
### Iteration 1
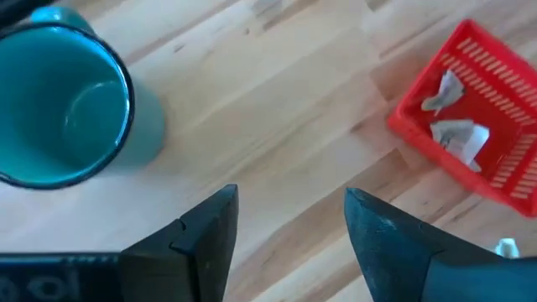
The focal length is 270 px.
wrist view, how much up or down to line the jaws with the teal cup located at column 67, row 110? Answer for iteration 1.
0.007 meters up

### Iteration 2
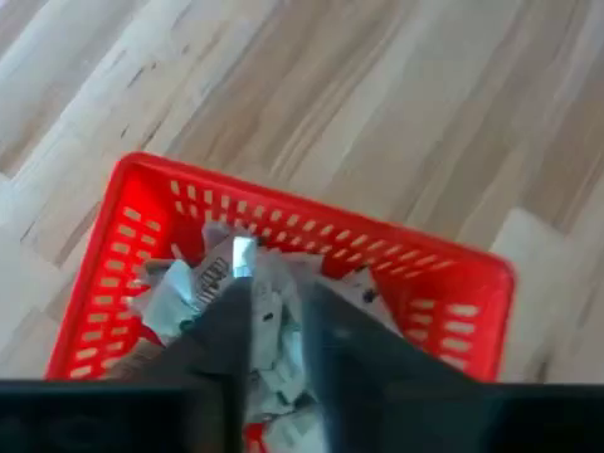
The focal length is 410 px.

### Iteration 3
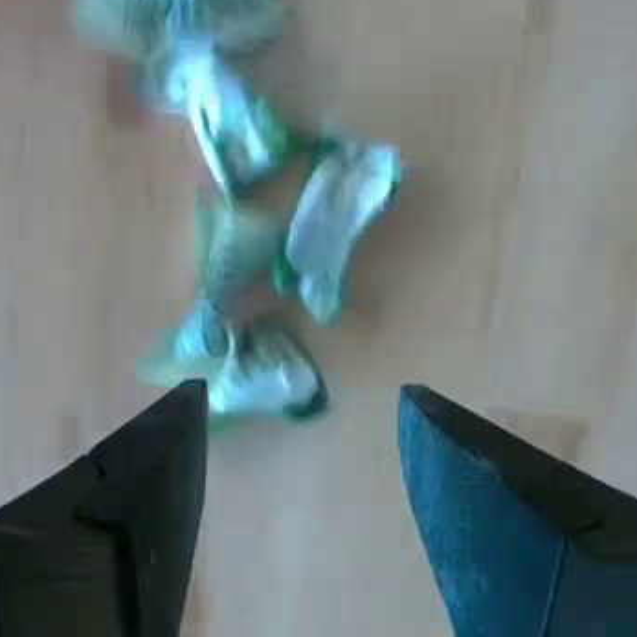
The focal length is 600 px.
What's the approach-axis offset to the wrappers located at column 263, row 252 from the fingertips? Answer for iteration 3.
0.069 meters
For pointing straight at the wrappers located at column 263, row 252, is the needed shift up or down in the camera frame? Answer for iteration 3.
Up
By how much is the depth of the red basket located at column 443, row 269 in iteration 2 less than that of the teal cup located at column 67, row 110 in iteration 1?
0.081 meters
